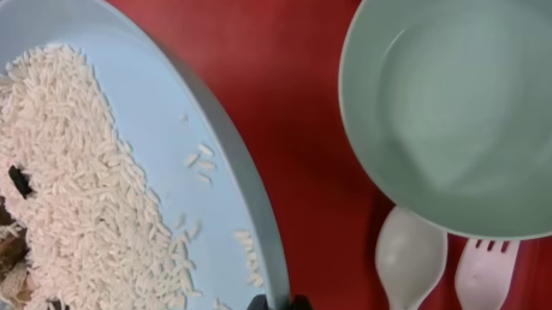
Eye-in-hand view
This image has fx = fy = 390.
Pick the farther one: the spot at [179, 207] or the spot at [296, 243].
Answer: the spot at [296, 243]
Can you tell how far the spot at [415, 273] is from the camera? Spell it out.
Answer: nineteen centimetres
How far from the spot at [405, 28] is the spot at [429, 79]? Spell it out.
Answer: three centimetres
